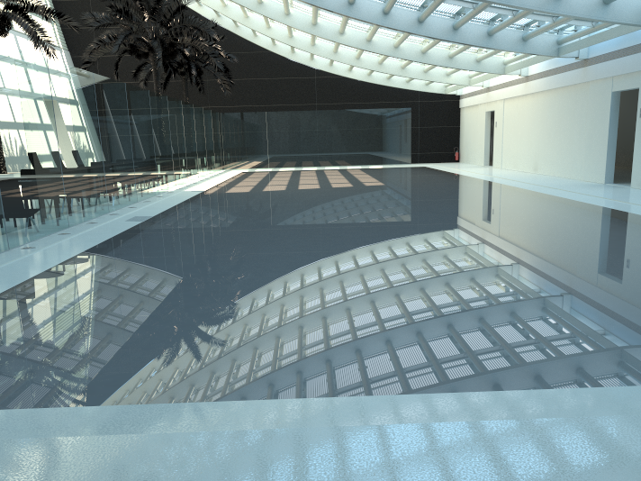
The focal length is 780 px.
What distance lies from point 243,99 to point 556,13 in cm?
2607

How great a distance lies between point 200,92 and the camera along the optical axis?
39.9 meters

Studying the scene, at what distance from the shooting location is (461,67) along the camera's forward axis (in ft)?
94.2

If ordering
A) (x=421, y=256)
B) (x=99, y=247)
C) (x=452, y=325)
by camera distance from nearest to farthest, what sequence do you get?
(x=452, y=325)
(x=421, y=256)
(x=99, y=247)

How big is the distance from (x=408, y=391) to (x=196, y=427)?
48.4 inches

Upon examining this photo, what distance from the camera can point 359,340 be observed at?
5504 millimetres

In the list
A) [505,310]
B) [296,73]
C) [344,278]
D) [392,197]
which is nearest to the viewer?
[505,310]

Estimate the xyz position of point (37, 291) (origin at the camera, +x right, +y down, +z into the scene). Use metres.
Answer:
(-2.81, 0.51, 7.91)

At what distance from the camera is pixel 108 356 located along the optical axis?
5.31m

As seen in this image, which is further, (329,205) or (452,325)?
(329,205)

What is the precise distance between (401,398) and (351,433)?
2.23 feet

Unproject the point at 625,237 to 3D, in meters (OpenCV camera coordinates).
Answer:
(4.09, -0.04, 10.66)

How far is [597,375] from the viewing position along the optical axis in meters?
4.51

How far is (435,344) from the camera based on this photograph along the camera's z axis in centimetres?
533

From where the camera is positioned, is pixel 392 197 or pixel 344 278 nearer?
pixel 344 278

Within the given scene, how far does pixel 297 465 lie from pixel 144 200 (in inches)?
687

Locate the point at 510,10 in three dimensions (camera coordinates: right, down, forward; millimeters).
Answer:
(4465, -5259, 19702)

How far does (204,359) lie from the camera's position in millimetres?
5132

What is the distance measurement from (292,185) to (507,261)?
57.0ft

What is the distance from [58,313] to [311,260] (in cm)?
341

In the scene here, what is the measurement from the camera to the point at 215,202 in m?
19.4

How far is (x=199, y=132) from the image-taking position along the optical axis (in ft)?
103

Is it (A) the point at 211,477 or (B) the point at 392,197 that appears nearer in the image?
(A) the point at 211,477
